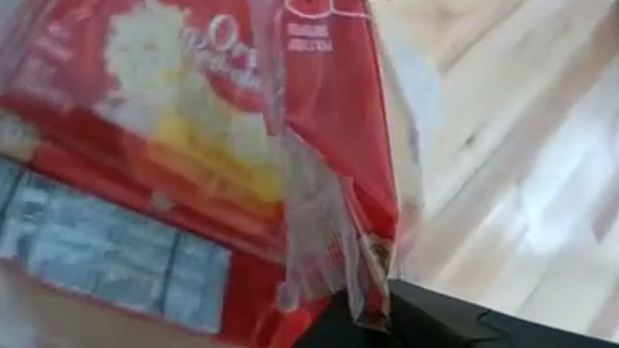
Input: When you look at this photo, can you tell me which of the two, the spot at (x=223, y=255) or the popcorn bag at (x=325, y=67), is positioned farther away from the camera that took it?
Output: The spot at (x=223, y=255)
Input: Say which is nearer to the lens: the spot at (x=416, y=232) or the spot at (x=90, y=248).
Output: The spot at (x=90, y=248)
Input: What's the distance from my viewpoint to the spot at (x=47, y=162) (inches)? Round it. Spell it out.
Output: Nine inches
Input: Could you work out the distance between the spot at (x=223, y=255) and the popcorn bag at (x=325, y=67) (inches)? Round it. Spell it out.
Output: Seven inches
